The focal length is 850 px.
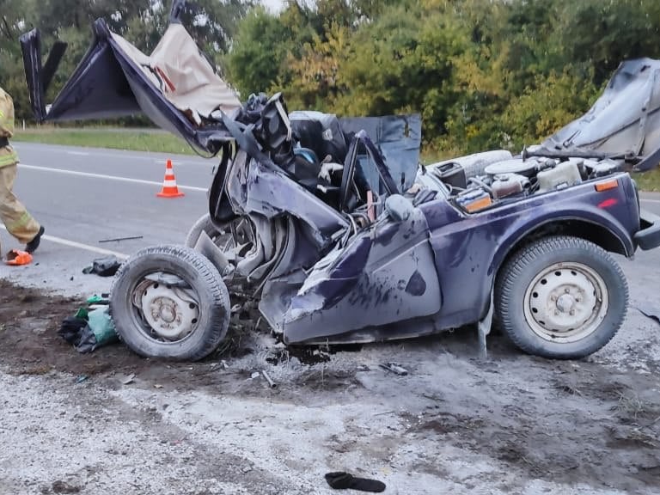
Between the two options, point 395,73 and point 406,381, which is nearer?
point 406,381

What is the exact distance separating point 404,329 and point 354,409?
70 cm

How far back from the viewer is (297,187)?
4.51 metres

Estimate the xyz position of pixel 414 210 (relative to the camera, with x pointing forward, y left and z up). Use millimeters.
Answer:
(4272, -420, 182)

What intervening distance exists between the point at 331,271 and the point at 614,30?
1503cm

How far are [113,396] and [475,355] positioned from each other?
1.93m

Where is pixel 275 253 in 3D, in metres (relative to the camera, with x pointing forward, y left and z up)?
(4.69, 0.30, -0.03)

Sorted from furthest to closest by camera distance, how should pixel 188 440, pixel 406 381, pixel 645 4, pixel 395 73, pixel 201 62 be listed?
pixel 395 73 > pixel 645 4 > pixel 201 62 > pixel 406 381 > pixel 188 440

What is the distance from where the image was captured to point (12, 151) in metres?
7.10

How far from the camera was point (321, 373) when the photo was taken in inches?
171

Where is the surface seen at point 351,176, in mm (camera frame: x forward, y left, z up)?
(4634, -112, 386)

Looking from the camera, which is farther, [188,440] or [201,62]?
[201,62]

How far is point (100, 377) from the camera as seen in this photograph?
169 inches

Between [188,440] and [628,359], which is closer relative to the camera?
[188,440]

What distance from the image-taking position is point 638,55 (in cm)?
1783

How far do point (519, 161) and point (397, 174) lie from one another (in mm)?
868

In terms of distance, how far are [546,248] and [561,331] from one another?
1.53ft

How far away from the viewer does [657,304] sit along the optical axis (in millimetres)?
5816

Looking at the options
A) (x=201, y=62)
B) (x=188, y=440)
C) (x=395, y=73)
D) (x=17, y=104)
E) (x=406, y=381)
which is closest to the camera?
(x=188, y=440)

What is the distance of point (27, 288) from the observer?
6.18 m

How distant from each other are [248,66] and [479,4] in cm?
784

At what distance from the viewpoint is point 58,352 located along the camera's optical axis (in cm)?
465

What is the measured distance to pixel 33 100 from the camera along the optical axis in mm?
4701
